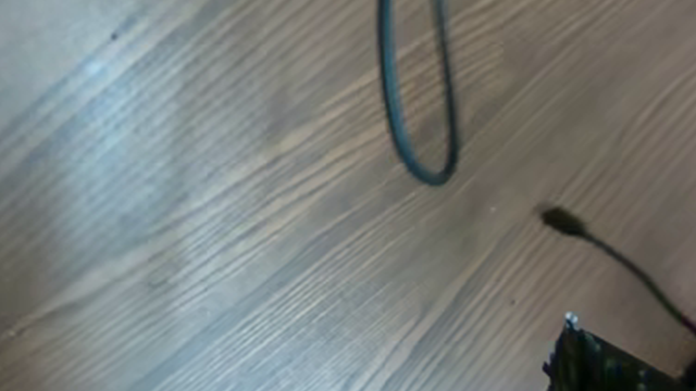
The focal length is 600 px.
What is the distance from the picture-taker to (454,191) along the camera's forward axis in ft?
1.530

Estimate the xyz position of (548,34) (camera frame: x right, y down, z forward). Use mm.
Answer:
(163, -132, 505)

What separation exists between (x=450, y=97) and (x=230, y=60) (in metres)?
0.173

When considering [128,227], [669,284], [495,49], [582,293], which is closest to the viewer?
[128,227]

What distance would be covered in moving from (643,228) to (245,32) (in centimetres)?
37.7

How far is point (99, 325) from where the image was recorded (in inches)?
14.03

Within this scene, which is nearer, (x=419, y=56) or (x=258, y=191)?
(x=258, y=191)

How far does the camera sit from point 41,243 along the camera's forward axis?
0.341m

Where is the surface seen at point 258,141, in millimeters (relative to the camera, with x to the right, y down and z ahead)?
(-61, -36, 399)

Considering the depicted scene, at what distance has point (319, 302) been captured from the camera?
0.420 meters

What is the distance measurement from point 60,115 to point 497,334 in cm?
35.1

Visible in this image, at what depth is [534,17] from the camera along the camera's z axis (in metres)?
0.499

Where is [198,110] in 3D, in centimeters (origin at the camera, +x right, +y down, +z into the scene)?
(-9.7, -5.5, 38.1)

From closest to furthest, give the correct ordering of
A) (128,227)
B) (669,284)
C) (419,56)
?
(128,227)
(419,56)
(669,284)

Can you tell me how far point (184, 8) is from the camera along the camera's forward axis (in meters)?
0.376

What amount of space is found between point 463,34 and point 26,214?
33.7 centimetres

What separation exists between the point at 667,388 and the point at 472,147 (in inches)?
15.81

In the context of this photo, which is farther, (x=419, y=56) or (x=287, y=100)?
(x=419, y=56)

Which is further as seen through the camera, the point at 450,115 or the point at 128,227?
the point at 450,115

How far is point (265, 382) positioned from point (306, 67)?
213 mm

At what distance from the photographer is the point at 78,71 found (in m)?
0.348

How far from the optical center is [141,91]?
365 millimetres

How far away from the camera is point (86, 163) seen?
351 mm
